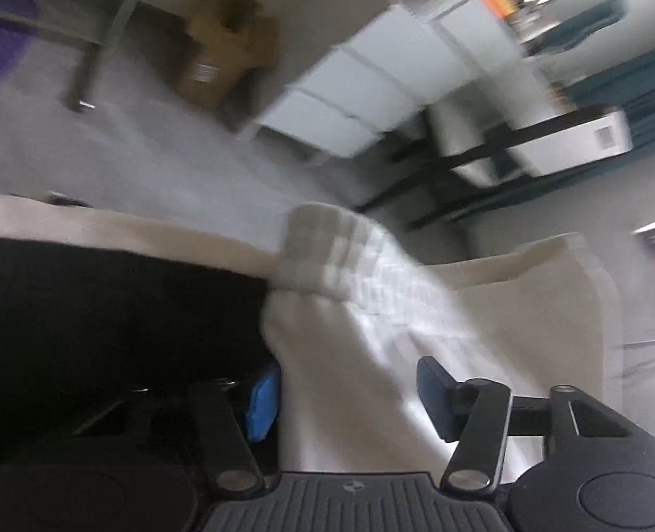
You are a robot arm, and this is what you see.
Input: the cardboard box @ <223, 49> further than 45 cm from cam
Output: Yes
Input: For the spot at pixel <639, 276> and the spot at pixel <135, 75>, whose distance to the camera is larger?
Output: spot at pixel <639, 276>
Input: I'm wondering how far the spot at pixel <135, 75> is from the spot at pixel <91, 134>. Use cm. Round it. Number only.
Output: 30
